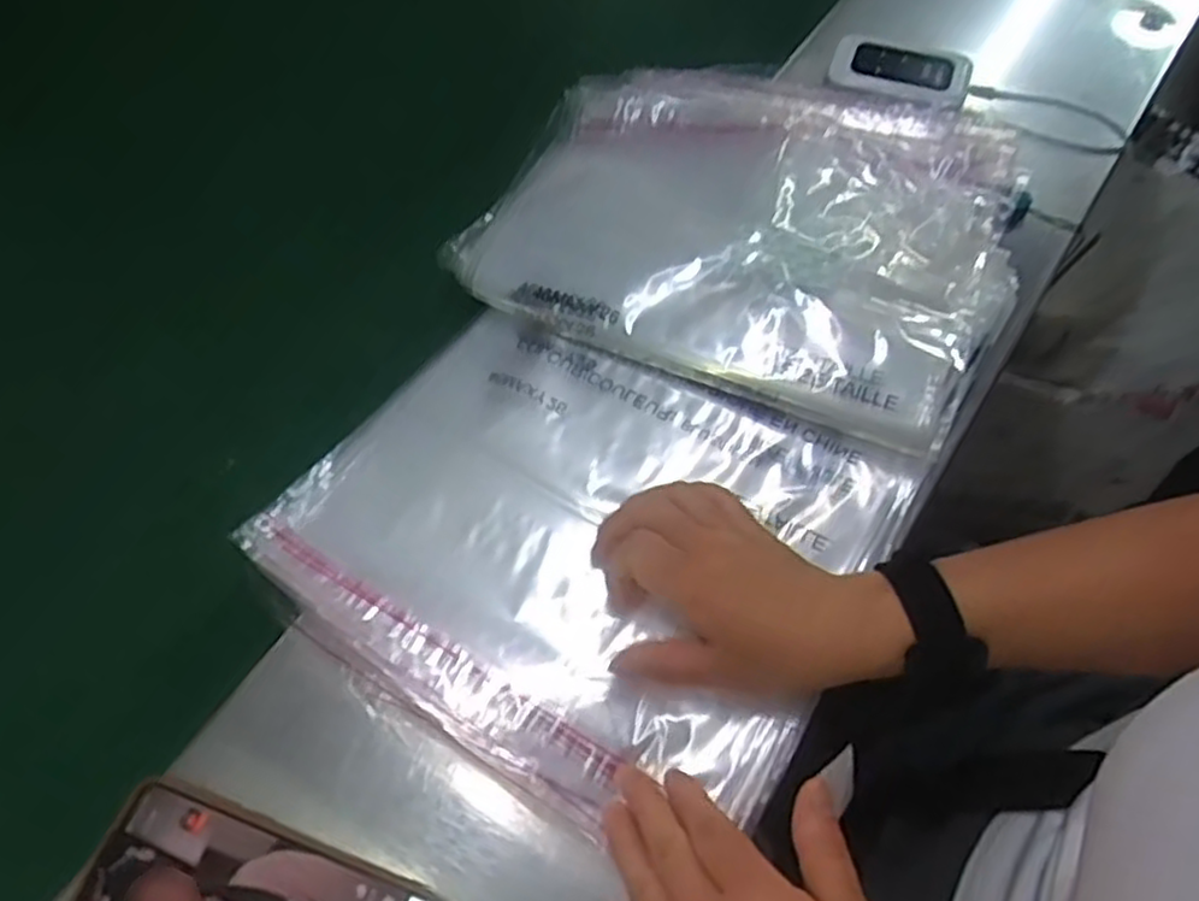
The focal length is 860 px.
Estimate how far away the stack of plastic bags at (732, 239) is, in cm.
54.9
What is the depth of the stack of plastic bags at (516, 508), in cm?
45.9
